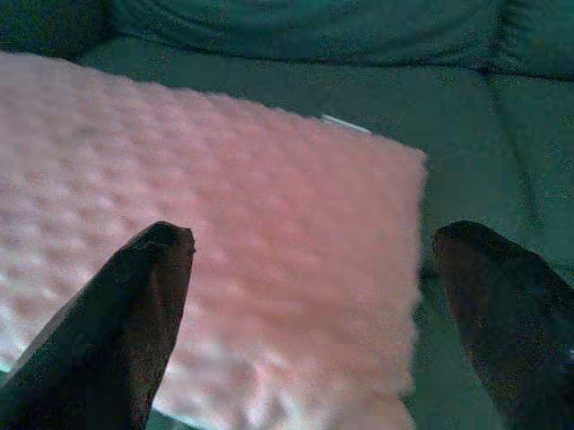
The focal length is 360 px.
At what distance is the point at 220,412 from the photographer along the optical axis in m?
0.132

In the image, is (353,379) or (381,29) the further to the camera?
(381,29)

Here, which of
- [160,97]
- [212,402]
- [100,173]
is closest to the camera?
[212,402]

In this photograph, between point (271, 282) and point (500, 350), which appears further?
point (271, 282)

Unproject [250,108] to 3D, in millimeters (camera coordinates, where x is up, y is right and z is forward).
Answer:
(68, -24, 237)

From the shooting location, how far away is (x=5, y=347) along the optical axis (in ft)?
0.471

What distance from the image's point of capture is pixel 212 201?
0.182m

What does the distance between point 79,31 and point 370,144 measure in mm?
399

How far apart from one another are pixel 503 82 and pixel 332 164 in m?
0.313

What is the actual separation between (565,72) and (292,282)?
432 millimetres

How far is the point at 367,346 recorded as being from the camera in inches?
5.94

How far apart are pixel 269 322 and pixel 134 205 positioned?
0.087 m

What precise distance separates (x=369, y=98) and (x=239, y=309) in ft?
0.956

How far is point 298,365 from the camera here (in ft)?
0.453

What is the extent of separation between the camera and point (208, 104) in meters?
0.233

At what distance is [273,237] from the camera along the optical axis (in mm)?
175

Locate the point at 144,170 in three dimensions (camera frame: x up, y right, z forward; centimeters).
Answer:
(2.1, -7.5, 18.8)

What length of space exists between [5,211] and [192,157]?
0.299 ft

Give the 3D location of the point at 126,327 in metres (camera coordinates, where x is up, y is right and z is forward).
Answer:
(-0.020, -0.027, 0.060)

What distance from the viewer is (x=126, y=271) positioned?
0.069 m

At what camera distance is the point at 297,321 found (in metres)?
0.151

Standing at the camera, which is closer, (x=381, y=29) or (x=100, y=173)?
(x=100, y=173)

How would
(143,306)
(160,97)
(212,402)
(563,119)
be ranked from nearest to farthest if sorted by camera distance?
(143,306)
(212,402)
(160,97)
(563,119)
